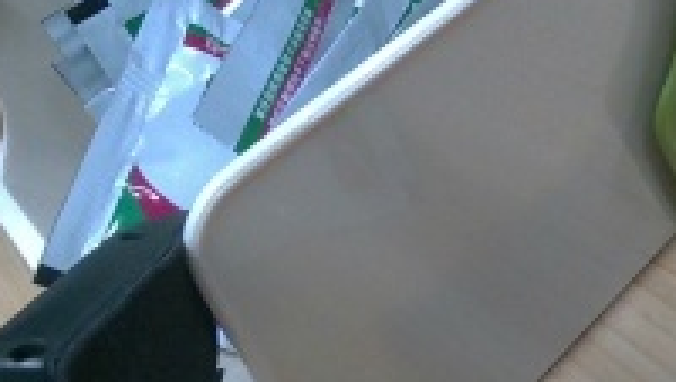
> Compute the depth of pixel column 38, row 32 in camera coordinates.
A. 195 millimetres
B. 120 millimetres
A
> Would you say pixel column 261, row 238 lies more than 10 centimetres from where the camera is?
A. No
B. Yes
A
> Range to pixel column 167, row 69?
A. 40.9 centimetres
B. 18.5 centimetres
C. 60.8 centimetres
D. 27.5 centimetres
B
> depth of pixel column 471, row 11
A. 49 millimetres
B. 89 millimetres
B
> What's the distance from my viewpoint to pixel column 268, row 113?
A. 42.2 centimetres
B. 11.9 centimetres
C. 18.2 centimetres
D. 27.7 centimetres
C
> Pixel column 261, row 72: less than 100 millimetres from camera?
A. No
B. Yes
A
